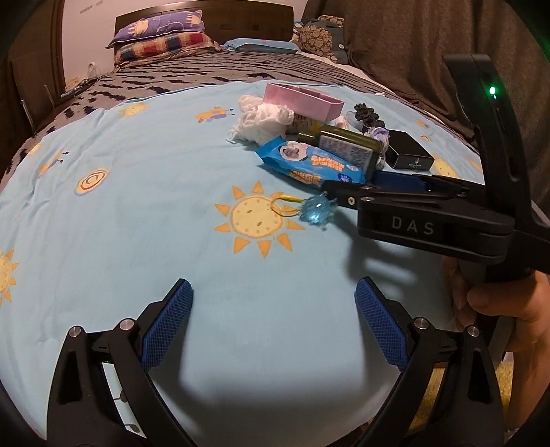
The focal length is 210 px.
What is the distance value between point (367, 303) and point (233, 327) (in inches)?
2.84

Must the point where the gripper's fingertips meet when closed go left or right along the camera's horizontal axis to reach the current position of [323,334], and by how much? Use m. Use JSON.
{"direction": "right", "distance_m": 0.027}

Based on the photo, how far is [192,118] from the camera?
0.255 meters

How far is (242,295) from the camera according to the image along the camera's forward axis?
0.371ft

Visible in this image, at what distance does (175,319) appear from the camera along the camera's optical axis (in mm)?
86

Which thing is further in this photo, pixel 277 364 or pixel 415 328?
pixel 277 364

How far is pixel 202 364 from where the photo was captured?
0.279 feet

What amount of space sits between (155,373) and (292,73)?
0.731 m

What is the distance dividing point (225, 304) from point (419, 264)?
0.143 meters

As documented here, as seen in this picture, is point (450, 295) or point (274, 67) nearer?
point (450, 295)

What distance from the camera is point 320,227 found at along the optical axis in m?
0.150

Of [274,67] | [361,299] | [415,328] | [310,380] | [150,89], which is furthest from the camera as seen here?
[274,67]

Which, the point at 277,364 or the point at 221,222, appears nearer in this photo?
the point at 277,364

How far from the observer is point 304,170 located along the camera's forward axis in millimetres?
170

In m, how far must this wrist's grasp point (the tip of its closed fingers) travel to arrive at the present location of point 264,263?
0.011

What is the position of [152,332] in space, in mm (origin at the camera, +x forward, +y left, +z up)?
(65, 48, -44)

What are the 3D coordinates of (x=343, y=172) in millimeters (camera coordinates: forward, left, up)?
(171, -59, 42)

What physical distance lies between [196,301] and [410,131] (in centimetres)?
43.1

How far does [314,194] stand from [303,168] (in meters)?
0.024

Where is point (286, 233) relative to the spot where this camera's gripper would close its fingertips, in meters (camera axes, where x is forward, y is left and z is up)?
(0.014, -0.008, 0.026)

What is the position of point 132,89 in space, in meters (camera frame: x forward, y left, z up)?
(0.428, 0.421, 0.390)

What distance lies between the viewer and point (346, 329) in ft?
0.345

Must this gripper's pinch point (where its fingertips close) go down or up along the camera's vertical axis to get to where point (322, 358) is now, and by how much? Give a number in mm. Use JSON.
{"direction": "down", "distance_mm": 39}

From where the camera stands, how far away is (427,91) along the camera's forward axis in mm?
728

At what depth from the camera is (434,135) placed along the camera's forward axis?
389mm

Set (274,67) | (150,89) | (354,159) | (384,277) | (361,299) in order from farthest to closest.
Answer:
1. (274,67)
2. (150,89)
3. (354,159)
4. (384,277)
5. (361,299)

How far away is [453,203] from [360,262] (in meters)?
0.077
